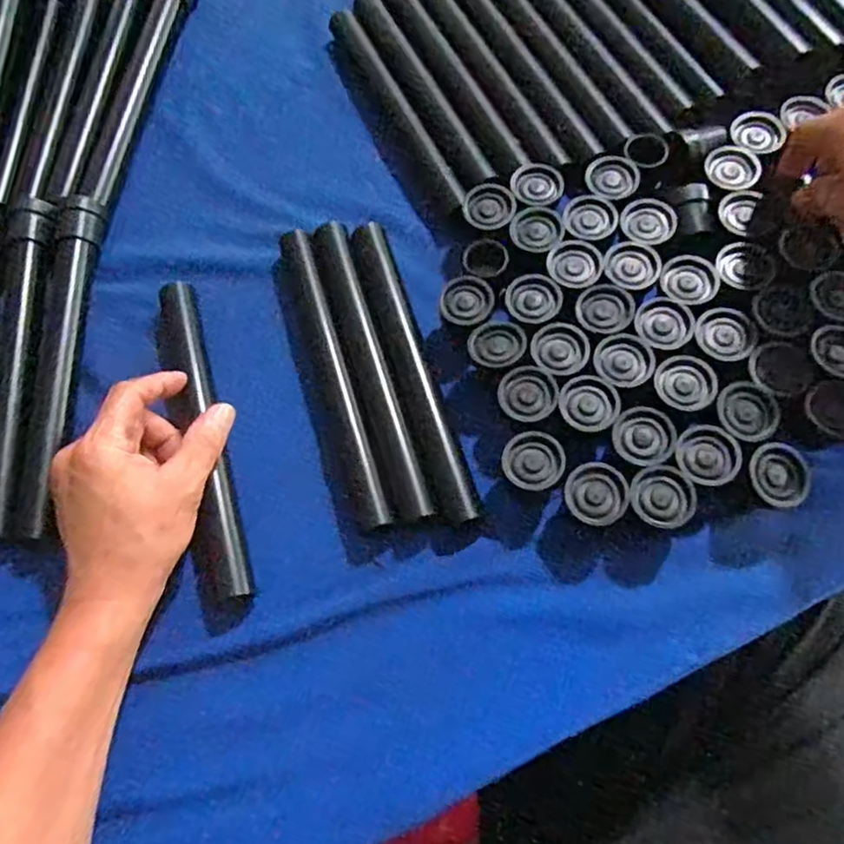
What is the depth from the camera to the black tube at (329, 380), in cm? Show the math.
Edge pixels: (286, 233), (377, 530)
Real span across the line of sight: about 20.5 cm
Apparent span = sqrt((377 - 286)^2 + (530 - 233)^2) = 311 px
Focal length: about 660 px
Depth = focal length * real span / apparent span = 660 * 20.5 / 311 = 43.5 cm
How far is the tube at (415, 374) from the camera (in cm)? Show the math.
Edge pixels: (360, 226), (465, 523)
Real span across the line of sight: about 20.3 cm
Apparent span = sqrt((465 - 360)^2 + (523 - 226)^2) = 315 px
Depth = focal length * real span / apparent span = 660 * 20.3 / 315 = 42.5 cm
